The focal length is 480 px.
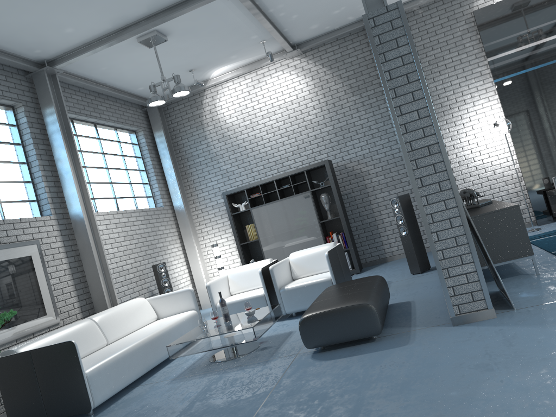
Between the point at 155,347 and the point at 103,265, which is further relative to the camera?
the point at 103,265

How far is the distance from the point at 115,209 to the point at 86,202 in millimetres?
1313

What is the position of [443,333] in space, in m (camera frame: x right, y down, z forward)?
(1.23, 0.92, 3.56)

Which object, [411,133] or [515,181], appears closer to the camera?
[411,133]

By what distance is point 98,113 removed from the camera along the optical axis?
7.64 metres

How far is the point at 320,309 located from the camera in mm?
3972

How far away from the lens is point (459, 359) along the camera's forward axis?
2.97 meters

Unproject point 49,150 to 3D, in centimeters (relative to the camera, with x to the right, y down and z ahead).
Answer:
(-302, -77, 634)

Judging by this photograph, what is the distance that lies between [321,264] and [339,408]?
3411mm

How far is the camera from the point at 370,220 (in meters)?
8.25

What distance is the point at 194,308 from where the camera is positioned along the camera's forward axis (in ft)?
19.8

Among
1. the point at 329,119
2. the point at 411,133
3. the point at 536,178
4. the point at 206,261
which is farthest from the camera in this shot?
the point at 206,261

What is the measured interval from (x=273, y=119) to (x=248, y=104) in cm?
56

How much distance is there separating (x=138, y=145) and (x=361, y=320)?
247 inches

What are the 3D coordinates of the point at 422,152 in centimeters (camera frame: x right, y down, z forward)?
(111, -43, 368)

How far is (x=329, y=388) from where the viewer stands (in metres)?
3.11

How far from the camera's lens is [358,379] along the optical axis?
10.2 ft

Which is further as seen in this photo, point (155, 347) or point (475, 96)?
point (475, 96)

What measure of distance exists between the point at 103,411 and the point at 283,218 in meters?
4.56

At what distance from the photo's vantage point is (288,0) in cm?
652

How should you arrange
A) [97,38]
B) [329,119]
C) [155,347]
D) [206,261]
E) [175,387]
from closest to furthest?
[175,387]
[155,347]
[97,38]
[329,119]
[206,261]

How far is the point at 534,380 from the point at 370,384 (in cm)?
94

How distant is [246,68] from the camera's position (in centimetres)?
852
